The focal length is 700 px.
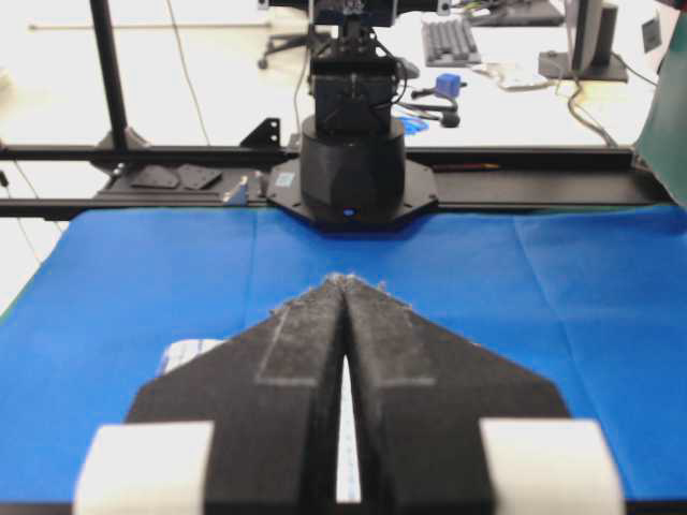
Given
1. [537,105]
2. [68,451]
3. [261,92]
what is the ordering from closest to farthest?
[68,451] → [537,105] → [261,92]

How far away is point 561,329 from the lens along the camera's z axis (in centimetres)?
60.4

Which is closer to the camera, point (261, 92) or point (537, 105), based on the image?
point (537, 105)

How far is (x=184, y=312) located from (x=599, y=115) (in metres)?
1.31

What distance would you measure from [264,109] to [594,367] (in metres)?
1.74

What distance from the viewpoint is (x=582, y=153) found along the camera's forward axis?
0.89 m

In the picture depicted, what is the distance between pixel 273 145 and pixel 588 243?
41.3 centimetres

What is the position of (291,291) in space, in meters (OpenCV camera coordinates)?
(-0.044, 0.022, 0.642)

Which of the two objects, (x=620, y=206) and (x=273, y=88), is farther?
(x=273, y=88)

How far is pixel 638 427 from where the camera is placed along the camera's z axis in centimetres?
50.8

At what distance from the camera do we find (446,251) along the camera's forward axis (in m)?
0.71

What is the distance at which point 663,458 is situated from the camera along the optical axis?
0.48 metres

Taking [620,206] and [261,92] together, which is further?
[261,92]

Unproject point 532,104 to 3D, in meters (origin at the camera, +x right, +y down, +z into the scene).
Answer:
(0.508, -0.428, 1.828)

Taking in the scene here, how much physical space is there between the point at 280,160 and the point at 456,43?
60.47 inches

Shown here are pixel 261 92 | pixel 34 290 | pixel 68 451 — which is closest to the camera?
pixel 68 451

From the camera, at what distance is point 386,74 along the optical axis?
0.67 meters

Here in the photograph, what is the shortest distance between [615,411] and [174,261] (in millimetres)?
418

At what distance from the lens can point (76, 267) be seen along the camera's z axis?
0.67 meters

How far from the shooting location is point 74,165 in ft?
2.92

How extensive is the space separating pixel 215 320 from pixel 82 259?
0.17 meters

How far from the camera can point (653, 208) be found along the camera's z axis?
804 mm

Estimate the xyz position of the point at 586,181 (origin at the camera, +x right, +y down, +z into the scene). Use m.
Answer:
(0.306, -0.106, 0.863)
